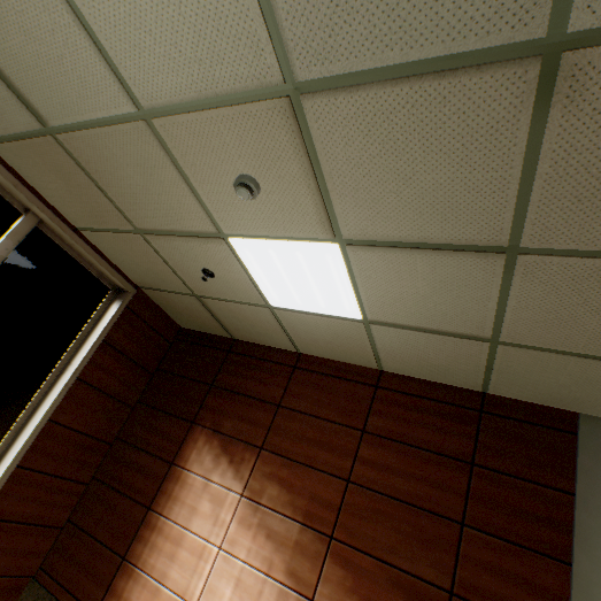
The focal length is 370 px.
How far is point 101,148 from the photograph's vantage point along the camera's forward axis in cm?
262

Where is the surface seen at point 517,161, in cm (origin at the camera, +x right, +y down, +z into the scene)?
(94, -60, 166)

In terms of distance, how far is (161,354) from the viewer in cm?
509

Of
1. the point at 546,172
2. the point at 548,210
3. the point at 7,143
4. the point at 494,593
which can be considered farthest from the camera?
the point at 7,143

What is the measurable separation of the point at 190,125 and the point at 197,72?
1.11ft

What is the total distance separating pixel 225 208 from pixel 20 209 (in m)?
2.36

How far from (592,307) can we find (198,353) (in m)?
4.23

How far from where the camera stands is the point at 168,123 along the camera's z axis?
2199mm

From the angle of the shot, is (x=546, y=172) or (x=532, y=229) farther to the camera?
(x=532, y=229)

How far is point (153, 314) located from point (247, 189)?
3203mm

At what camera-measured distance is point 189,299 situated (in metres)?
4.34

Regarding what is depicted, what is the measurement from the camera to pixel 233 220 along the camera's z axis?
274 cm

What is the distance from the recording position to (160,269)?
394 centimetres

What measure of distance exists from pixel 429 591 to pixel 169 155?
375cm

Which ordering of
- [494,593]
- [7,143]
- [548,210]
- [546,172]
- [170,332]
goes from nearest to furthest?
[546,172]
[548,210]
[494,593]
[7,143]
[170,332]

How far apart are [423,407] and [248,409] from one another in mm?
1931

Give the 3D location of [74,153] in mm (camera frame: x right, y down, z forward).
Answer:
(-1710, -1101, 2779)

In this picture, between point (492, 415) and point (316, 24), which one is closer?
point (316, 24)

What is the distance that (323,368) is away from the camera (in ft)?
14.0

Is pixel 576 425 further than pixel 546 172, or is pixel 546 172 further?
pixel 576 425

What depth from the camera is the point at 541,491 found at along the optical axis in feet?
9.77

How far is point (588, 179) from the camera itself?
1618 millimetres

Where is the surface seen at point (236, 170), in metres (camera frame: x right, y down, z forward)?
(-0.40, -0.80, 2.32)
